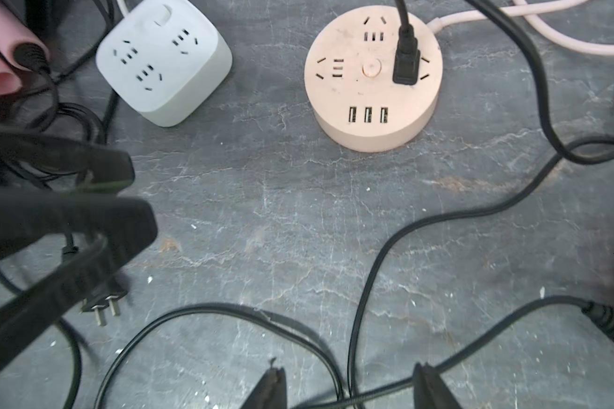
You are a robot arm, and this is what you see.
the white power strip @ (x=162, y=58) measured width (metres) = 0.097
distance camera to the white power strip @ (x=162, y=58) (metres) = 0.270
